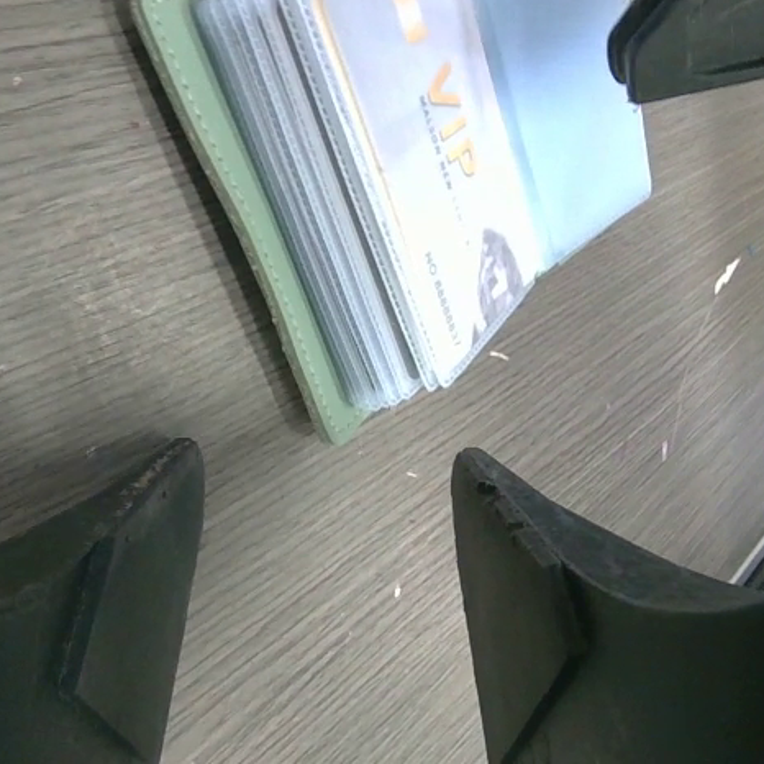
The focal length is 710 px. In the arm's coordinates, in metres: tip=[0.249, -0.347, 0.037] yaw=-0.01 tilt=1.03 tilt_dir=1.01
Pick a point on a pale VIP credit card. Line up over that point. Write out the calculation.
Pale VIP credit card: at (395, 22)
Spot straight below the gripper: (267, 448)
Offset right in the picture: about 0.016 m
Offset up in the picture: about 0.092 m
Picture right, in the arm's axes = (cos(yaw), sin(yaw)) = (cos(-0.01), sin(-0.01)) = (1.000, -0.010)
Picture up, in the arm's axes = (-sin(yaw), cos(yaw)) = (0.010, 1.000)
Move = offset right * picture right + offset up * picture up = 0.016 * (1.000, -0.010) + 0.092 * (0.010, 1.000) = (0.017, 0.092) m
New position = tip + move = (0.249, -0.347) + (0.017, 0.092) = (0.266, -0.255) m
Distance to move = sqrt(0.017^2 + 0.092^2) = 0.094 m
Lined up before moving (within 0.02 m)? 0.094 >= 0.02, so no
